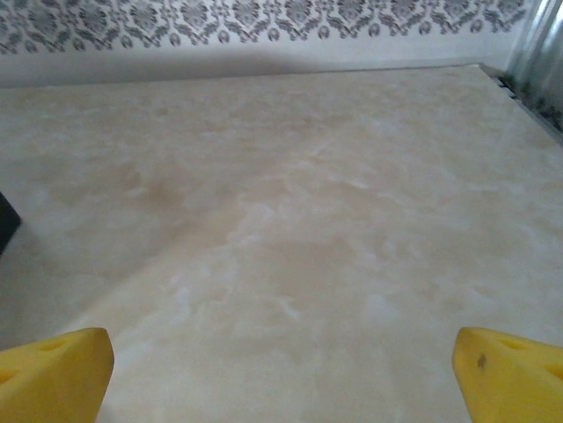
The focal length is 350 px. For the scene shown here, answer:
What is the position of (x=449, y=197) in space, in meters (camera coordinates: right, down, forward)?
(0.125, -0.013, 0.257)

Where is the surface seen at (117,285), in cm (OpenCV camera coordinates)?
(-10.2, 4.4, 21.3)

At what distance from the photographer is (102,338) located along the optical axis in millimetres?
89

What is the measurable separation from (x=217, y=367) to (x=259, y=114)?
0.260m

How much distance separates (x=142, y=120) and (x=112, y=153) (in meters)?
0.061

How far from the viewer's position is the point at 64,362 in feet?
0.244

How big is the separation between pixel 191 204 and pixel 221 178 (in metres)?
0.036

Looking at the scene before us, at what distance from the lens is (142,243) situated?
23.7 cm

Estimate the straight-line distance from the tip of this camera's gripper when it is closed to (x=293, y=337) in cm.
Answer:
9.6

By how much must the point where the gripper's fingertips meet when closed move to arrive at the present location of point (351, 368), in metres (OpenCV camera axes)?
(0.034, 0.041, 0.078)

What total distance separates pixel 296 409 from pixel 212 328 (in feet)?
0.201

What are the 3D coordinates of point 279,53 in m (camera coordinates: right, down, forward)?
(-0.003, -0.199, 0.425)

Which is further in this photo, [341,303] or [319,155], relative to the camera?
[319,155]

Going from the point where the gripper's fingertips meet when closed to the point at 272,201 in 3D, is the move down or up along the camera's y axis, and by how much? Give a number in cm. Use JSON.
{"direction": "up", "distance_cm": 4.6}

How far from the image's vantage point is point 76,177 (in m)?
0.295

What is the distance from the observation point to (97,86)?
42.7 centimetres

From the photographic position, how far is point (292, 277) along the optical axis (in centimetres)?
21.2

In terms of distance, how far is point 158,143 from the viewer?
1.072 ft

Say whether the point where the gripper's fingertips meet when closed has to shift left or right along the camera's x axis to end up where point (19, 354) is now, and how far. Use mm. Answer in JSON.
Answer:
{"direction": "left", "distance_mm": 58}

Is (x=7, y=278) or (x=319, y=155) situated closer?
(x=7, y=278)

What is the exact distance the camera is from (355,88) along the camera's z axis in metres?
0.391

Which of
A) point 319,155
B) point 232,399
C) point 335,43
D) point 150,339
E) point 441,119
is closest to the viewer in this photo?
point 232,399

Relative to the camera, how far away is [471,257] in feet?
0.710

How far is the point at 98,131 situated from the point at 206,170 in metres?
0.141

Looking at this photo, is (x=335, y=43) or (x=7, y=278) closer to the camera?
(x=7, y=278)

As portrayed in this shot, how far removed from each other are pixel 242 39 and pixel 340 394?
1.299 ft

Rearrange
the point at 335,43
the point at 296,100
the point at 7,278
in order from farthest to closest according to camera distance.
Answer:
the point at 335,43
the point at 296,100
the point at 7,278
